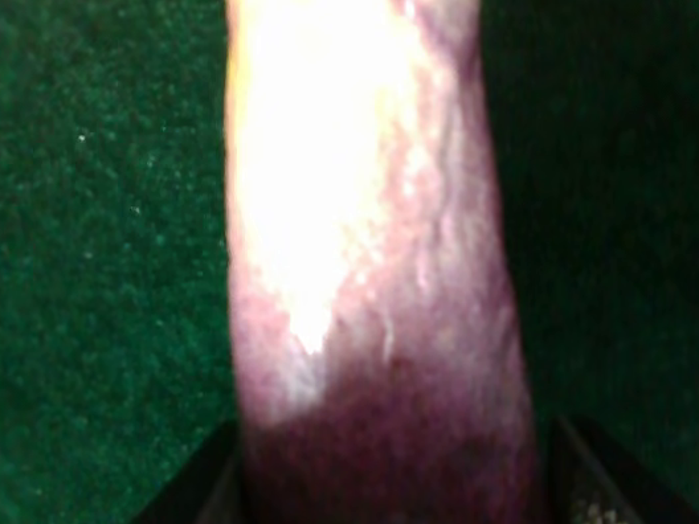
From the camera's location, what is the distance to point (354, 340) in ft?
0.281

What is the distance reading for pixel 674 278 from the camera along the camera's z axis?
0.445ft

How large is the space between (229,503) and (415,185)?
0.132 feet

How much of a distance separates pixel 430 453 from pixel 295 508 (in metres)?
0.016

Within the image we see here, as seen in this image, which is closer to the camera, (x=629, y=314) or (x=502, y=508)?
(x=502, y=508)

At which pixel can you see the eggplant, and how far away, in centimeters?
(375,285), 8.5 centimeters

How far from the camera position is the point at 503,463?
9.1 centimetres

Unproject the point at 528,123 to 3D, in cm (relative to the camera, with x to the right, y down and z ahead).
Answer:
(3.0, -2.3, 13.3)

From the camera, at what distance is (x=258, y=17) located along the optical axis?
3.45 inches

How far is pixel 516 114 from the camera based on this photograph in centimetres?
13.3

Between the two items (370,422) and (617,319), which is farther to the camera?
(617,319)

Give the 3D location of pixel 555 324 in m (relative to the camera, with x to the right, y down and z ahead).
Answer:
(0.037, 0.011, 0.142)

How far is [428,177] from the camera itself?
0.282 feet

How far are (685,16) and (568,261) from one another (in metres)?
0.043

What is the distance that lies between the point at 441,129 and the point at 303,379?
3.1cm

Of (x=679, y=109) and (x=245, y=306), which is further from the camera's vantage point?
(x=679, y=109)

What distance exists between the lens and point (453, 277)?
8.7 centimetres

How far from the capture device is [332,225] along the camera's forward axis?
86 mm
